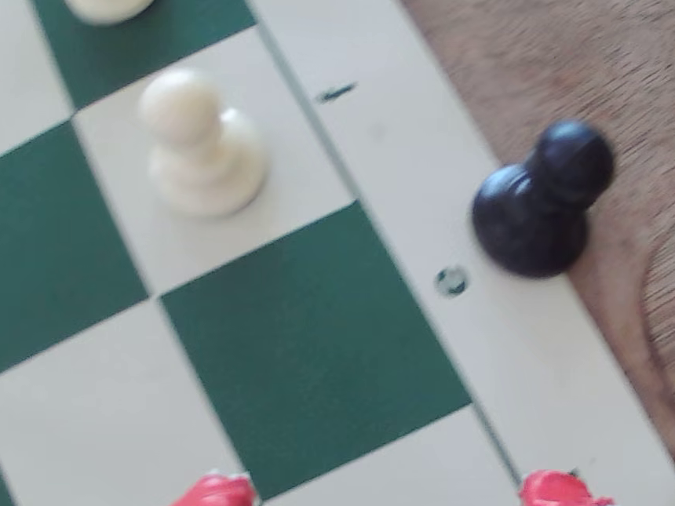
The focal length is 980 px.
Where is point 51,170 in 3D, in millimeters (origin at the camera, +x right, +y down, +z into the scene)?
(-50, -15, 159)

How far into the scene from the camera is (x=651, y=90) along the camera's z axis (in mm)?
158

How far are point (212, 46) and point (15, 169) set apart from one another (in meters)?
0.041

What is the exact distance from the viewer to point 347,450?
0.144 meters

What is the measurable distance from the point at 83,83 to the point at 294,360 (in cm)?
6.3

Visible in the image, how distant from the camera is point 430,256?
0.151m

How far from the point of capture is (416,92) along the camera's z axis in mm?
159

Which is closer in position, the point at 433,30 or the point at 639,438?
the point at 639,438

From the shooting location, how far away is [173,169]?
0.148m

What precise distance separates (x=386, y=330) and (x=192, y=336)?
30 millimetres

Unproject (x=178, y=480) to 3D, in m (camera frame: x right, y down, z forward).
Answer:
(-0.025, 0.035, 0.144)

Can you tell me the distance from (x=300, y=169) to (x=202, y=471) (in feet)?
0.166

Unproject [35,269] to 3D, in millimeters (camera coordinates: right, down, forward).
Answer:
(-51, 2, 154)

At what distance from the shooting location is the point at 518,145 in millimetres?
157

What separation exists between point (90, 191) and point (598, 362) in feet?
0.286

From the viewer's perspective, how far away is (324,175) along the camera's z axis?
156mm

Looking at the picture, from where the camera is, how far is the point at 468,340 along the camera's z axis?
0.484 feet

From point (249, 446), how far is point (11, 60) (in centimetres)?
8.4

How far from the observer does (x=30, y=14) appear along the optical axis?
0.168m
